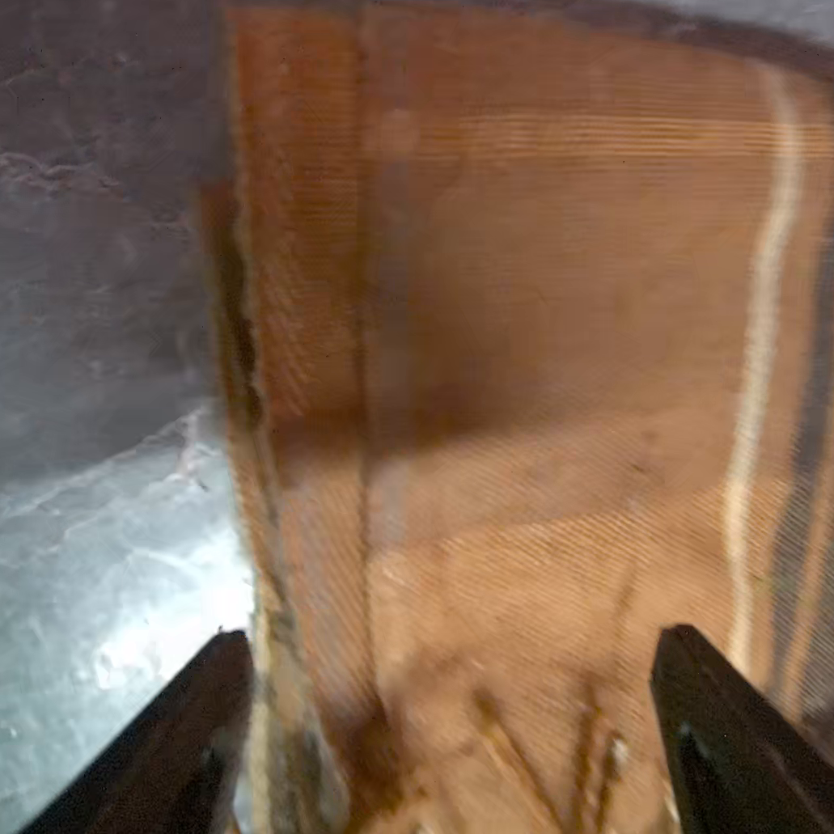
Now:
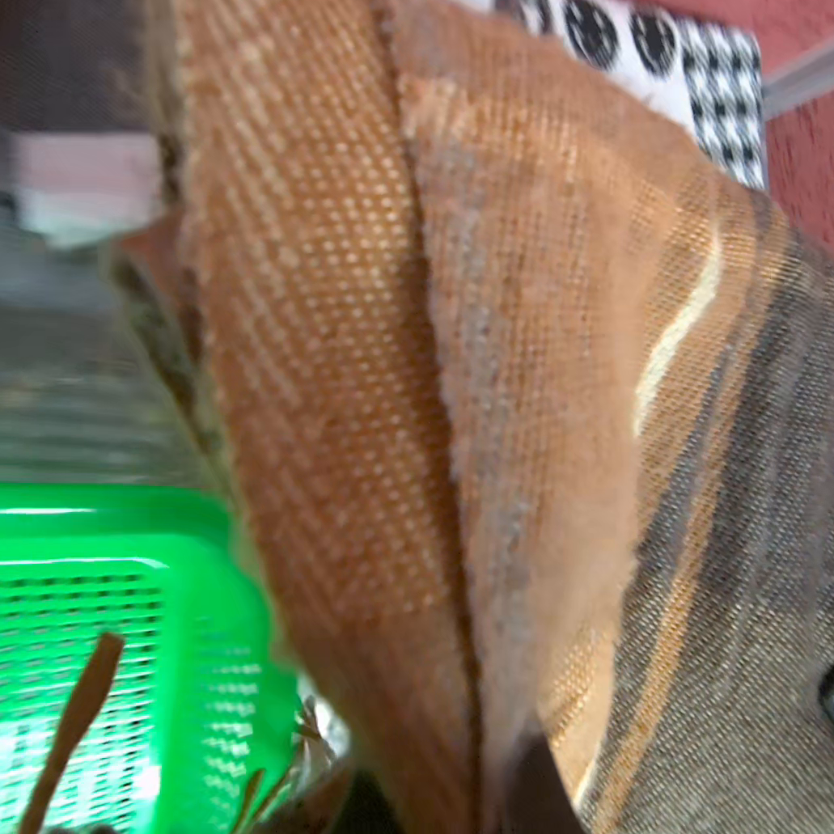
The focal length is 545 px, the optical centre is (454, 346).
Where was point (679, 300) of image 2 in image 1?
moved
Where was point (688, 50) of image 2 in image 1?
out of view
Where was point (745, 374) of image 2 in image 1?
moved
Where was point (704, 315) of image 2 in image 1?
moved
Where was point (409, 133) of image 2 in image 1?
moved
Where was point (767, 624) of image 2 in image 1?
moved
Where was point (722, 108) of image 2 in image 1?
out of view
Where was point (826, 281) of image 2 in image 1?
moved
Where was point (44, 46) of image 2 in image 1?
out of view
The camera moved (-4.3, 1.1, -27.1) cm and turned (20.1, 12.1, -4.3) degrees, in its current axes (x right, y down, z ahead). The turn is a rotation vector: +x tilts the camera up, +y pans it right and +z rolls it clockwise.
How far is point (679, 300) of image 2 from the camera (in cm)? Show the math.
Same point in image 1: it moved, so can't triangulate
Depth by eye ≈ 14.3 cm
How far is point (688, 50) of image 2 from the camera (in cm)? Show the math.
Same point in image 1: out of view, so can't triangulate
Depth by eye ≈ 52.5 cm
